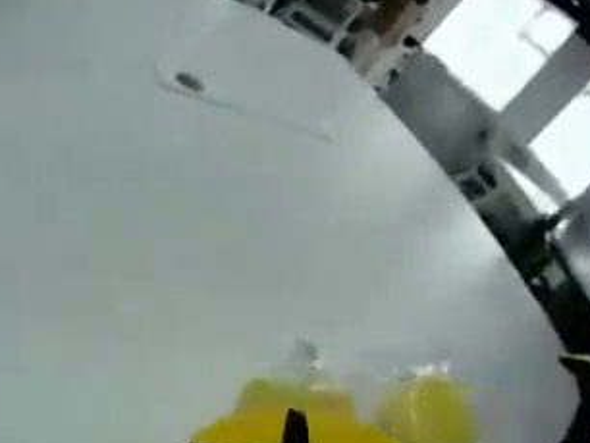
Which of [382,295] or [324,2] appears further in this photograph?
[324,2]

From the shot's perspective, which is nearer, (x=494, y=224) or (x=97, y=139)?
(x=97, y=139)

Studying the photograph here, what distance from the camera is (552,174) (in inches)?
147.44

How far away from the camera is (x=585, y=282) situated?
74.3 cm

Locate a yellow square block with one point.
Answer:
(294,395)

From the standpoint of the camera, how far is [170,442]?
187 mm

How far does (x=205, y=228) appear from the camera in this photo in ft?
1.033

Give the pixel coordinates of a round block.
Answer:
[430, 413]

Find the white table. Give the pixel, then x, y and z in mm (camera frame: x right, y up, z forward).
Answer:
(8,214), at (-178, 4, 208)

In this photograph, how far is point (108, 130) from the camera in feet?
1.042

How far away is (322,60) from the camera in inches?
37.88

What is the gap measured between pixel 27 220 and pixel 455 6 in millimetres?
5678

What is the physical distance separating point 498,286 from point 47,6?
0.805 metres

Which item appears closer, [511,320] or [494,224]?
[511,320]

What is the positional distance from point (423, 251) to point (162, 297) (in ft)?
1.269

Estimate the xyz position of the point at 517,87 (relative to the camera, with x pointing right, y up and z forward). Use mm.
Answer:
(2580, 1546, 4046)

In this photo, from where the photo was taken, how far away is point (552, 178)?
12.258 feet

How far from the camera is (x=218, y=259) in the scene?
0.991 ft

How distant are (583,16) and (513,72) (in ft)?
3.914

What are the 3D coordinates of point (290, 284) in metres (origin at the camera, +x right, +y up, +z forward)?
(-0.004, -0.051, 0.332)
